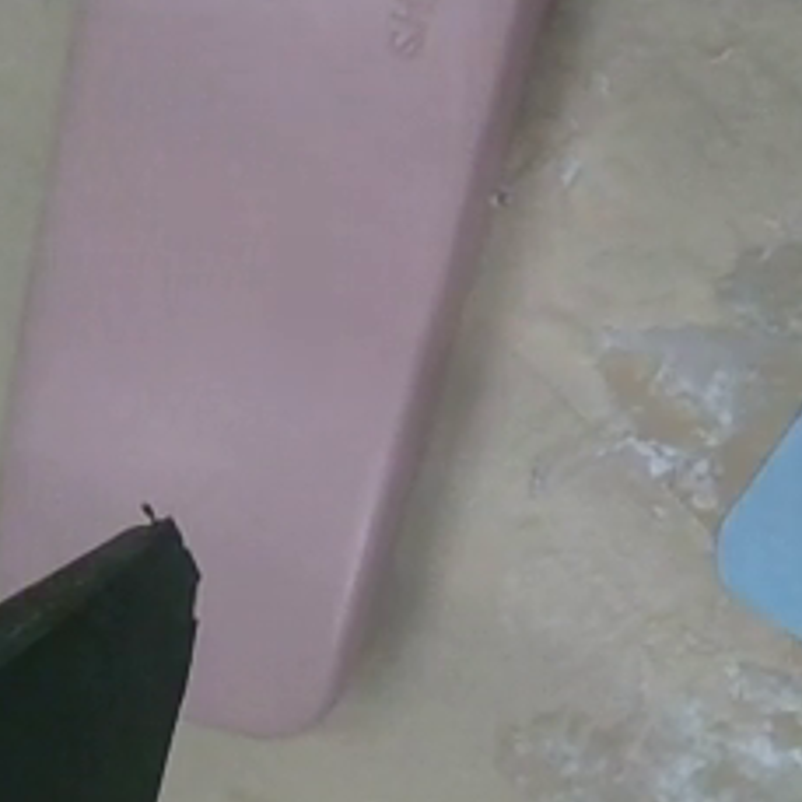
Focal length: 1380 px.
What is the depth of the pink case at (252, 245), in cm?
22.6
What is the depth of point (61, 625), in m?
0.122
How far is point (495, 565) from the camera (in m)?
0.269
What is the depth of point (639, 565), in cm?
26.7
